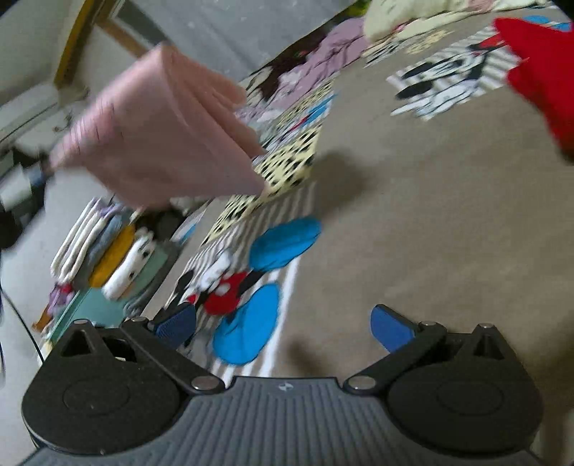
Input: Find the distance between the point at (x=328, y=255) and the camera. Give it in centimeters.
Output: 22.4
Input: The point at (x=413, y=197) or the point at (x=345, y=343): which one is nearer the camera?
Output: point at (x=345, y=343)
Input: How much further from the camera does the point at (x=236, y=323) appear to be than the point at (x=379, y=324) (centimeters)?
Output: 12.6
